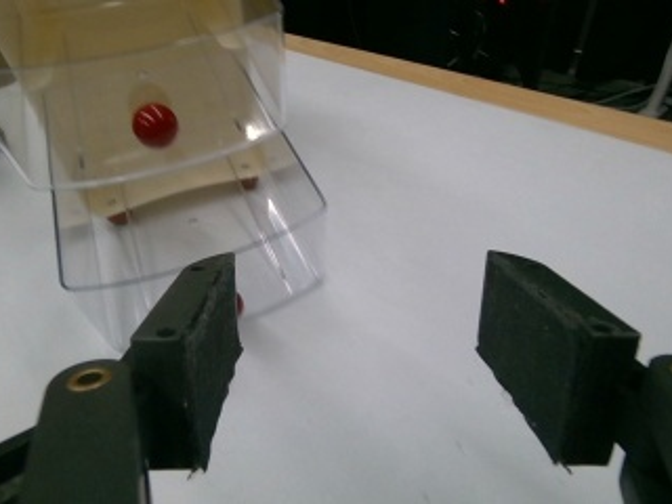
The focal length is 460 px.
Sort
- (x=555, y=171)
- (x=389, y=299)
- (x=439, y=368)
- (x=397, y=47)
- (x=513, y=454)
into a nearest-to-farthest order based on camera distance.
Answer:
(x=513, y=454), (x=439, y=368), (x=389, y=299), (x=555, y=171), (x=397, y=47)

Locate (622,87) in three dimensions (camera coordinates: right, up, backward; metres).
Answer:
(1.185, 0.683, -1.915)

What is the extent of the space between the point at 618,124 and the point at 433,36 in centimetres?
145.7

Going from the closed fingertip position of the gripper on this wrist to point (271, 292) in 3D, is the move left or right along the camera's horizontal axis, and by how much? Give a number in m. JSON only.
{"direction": "left", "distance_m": 0.041}

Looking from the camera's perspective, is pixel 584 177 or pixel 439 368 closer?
pixel 439 368

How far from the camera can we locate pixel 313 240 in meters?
0.25

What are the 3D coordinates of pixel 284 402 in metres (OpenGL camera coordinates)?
(-0.023, -0.068, -0.206)

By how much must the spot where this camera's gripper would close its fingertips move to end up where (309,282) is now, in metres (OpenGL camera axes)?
(-0.020, -0.011, -0.148)

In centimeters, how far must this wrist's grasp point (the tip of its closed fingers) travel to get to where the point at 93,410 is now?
6.8

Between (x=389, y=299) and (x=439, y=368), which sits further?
(x=389, y=299)

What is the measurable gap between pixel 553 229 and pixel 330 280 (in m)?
0.14

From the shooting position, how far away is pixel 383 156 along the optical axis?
36.4 cm

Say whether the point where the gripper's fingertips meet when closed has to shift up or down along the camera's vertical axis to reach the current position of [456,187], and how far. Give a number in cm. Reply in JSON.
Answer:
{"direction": "up", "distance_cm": 5.2}

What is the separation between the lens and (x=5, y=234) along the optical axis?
0.31 metres

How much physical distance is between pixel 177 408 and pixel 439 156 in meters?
0.33

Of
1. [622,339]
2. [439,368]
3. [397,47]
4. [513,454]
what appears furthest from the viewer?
[397,47]

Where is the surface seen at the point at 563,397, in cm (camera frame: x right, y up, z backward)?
(3.6, -2.3, -7.2)

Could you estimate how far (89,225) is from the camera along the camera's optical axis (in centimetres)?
30.0

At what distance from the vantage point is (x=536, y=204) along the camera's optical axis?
1.011 ft

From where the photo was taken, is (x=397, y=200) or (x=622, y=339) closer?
(x=622, y=339)

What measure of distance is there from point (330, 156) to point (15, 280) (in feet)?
0.77

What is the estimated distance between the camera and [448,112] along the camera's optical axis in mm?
417

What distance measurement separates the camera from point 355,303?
249 mm

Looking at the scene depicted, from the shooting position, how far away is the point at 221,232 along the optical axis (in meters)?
0.30

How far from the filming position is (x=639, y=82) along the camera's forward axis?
72.45 inches

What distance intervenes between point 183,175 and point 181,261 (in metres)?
0.07

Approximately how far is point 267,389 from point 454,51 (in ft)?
6.14
